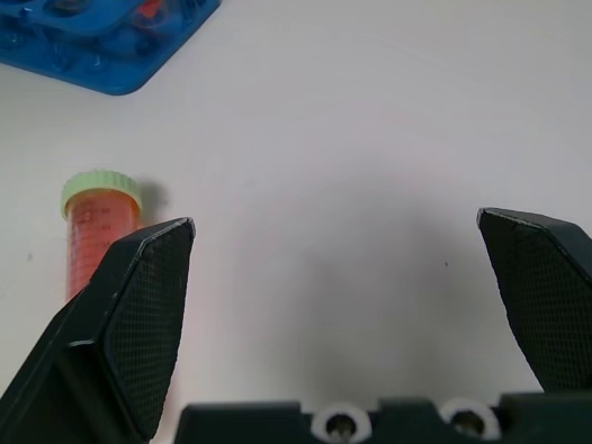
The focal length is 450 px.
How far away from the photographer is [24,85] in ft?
0.91

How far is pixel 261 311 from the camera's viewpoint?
183 millimetres

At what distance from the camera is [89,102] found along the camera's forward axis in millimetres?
269

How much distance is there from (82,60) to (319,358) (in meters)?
0.24

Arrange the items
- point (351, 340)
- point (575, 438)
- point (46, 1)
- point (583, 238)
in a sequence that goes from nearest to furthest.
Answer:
point (575, 438) < point (583, 238) < point (351, 340) < point (46, 1)

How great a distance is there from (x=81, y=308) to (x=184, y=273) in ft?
0.10

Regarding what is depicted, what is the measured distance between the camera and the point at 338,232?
0.21 metres

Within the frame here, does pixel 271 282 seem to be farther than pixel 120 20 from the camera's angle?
No

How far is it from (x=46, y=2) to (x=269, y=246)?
0.20 m

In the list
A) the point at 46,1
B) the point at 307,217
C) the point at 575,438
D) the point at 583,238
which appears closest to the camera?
the point at 575,438

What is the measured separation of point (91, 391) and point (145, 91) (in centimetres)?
24.4

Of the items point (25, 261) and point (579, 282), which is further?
point (25, 261)

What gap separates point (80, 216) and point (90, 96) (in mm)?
119

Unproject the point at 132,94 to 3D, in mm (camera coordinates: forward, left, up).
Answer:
(273, 100, 78)

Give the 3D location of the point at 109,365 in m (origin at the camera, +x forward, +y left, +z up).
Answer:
(0.062, 0.026, -0.020)

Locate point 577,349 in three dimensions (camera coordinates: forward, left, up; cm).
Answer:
(6.7, -4.4, -2.0)

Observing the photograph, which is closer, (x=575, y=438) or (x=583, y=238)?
(x=575, y=438)

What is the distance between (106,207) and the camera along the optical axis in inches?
7.46

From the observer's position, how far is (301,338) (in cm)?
17.6

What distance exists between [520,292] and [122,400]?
7.2 cm

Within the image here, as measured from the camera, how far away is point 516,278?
0.283 ft

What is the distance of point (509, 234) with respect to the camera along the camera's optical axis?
0.09 m

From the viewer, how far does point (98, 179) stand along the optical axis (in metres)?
0.19
